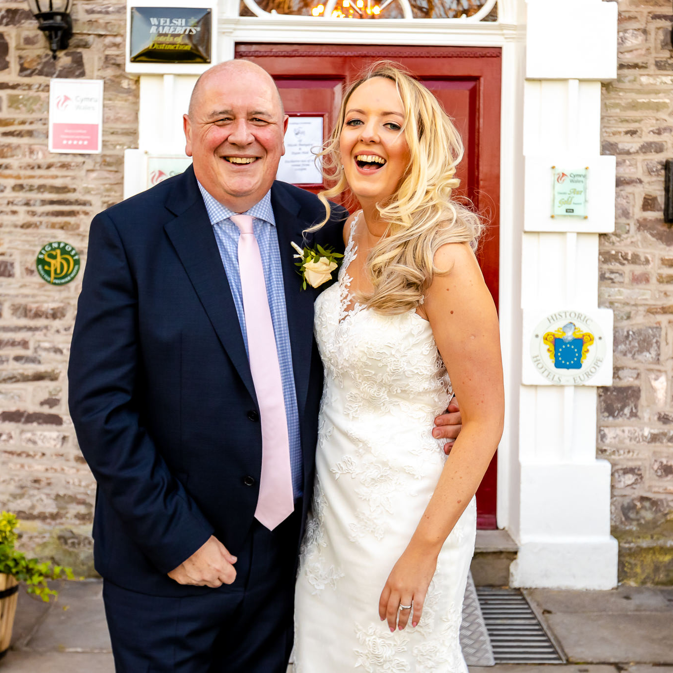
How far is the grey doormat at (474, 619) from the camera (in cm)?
364.2
